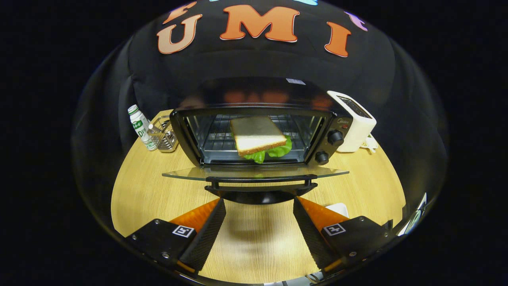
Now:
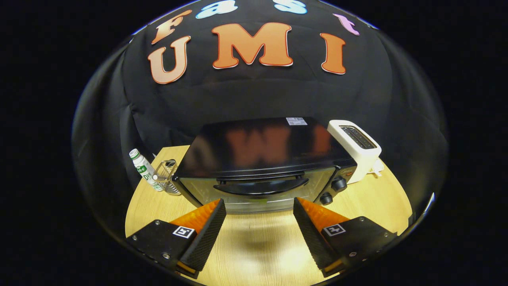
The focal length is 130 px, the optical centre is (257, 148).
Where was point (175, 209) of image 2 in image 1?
[165, 168]
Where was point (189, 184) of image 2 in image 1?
[186, 121]
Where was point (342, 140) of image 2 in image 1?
[339, 104]
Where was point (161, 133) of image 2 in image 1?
[159, 100]
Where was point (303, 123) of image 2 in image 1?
[301, 83]
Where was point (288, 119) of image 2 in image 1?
[287, 79]
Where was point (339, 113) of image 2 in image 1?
[338, 90]
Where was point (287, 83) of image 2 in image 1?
[290, 56]
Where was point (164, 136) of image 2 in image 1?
[162, 102]
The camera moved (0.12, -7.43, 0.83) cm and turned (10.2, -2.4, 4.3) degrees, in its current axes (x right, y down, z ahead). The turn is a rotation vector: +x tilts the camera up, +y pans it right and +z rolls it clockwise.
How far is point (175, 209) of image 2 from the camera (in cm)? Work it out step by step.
Match in image 1: (165, 168)
Lens distortion: too large to triangulate
Depth ≈ 28.9 cm
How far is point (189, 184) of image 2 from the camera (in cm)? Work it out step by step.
Match in image 1: (186, 121)
Lens distortion: too large to triangulate
Depth ≈ 18.1 cm
